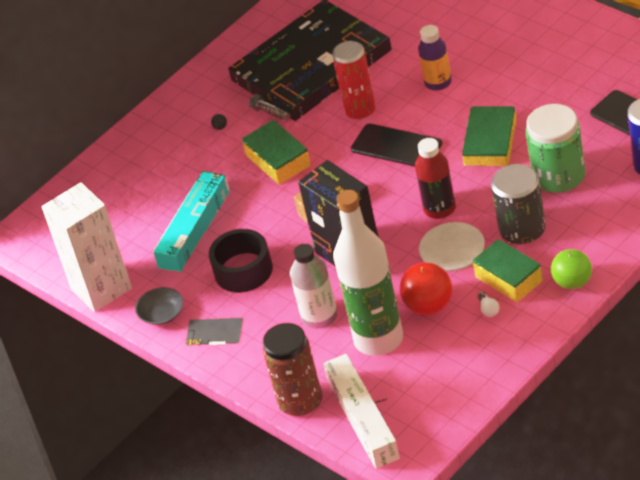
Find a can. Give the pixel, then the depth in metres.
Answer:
(354,80), 3.848 metres

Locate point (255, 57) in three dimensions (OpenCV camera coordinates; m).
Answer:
(-0.111, -0.313, 4.023)

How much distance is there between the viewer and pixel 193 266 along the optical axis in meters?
3.739

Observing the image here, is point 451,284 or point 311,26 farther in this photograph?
point 311,26

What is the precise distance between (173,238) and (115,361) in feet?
1.961

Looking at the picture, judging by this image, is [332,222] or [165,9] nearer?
[332,222]

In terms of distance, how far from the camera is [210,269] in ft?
12.230

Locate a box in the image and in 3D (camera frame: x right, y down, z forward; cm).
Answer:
(305,58), at (-2.5, -30.9, 399.9)

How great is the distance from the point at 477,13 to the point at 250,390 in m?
0.890

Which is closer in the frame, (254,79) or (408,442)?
(408,442)

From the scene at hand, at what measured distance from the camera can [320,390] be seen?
137.00 inches

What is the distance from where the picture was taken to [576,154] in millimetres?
3669

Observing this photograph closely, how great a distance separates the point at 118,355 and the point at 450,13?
870 millimetres

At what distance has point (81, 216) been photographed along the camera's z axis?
3.585 m

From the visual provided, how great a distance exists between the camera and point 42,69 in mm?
3819

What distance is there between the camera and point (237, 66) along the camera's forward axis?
4015mm

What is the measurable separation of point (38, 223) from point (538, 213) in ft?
2.755

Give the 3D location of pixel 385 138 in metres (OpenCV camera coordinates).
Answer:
(0.108, -0.167, 3.860)

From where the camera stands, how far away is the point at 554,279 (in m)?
3.560
